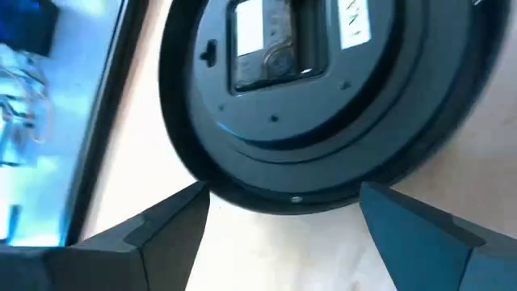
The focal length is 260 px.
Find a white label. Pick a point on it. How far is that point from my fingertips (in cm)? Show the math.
Where the fingertips would meet: at (284, 193), depth: about 11.0 cm
White label: at (354, 17), depth: about 12.4 cm
Forward = object depth - fingertip depth = 12.4 - 11.0 = 1.4 cm
Right of the fingertips: about 3.4 cm
Down from the fingertips: about -8.1 cm
Straight-line distance = sqrt(forward^2 + right^2 + down^2) = sqrt(1.4^2 + 3.4^2 + (-8.1)^2) = 8.9 cm
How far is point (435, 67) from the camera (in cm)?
11.6
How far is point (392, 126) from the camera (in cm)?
12.4
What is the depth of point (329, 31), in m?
0.130
